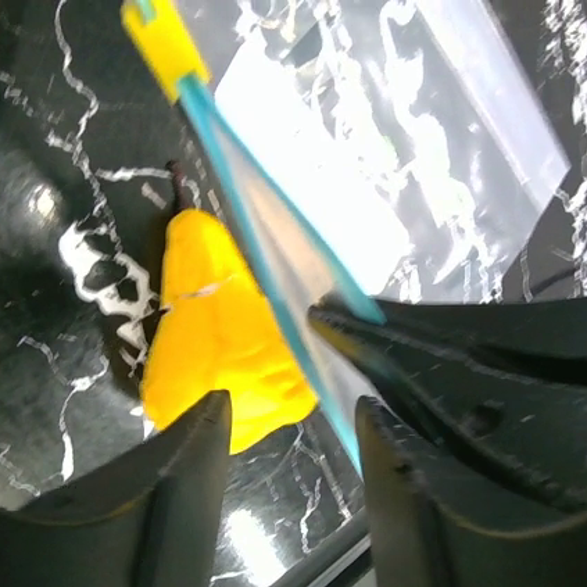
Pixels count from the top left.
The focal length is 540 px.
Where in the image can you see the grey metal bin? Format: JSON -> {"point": null}
